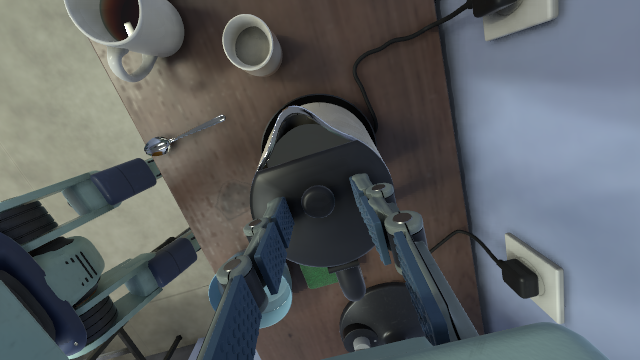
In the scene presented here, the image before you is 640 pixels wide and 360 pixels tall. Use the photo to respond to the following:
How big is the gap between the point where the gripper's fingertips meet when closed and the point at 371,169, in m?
0.053

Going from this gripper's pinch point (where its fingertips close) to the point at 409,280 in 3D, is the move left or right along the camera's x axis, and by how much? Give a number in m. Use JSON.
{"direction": "right", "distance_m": 0.028}

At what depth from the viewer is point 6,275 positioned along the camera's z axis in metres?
0.410

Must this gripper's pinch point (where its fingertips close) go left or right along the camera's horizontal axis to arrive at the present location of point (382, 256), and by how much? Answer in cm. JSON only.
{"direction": "right", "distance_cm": 2.9}

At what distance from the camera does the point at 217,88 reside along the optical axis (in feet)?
1.234

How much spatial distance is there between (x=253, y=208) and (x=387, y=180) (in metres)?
0.108

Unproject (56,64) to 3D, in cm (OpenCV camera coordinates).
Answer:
(-118.8, -52.1, 112.7)

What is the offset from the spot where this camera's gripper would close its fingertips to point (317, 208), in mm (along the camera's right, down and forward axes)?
(-3, -2, 6)

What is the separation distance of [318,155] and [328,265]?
0.321 ft

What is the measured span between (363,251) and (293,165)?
0.312 feet

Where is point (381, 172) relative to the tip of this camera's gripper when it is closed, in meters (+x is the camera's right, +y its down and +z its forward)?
(0.046, -0.028, 0.023)

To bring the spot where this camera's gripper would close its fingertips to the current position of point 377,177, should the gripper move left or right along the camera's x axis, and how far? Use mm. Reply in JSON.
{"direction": "right", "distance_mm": 43}

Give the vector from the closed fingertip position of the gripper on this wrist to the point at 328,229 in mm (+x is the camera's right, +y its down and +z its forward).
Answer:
(6, 17, 32)

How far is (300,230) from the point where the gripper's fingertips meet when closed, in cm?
4.1

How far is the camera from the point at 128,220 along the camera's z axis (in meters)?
1.368

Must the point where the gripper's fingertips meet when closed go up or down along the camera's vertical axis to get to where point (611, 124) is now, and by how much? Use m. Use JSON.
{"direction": "up", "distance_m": 0.065}

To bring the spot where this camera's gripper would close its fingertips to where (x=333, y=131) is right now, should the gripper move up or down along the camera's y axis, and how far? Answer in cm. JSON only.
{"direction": "up", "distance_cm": 5.9}

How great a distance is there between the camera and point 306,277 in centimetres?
44.4

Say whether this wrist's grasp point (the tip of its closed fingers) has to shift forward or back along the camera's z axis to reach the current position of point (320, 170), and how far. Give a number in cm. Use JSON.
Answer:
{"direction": "forward", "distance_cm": 1.9}

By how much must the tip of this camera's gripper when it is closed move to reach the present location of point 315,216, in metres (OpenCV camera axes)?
(-0.004, 0.003, 0.008)
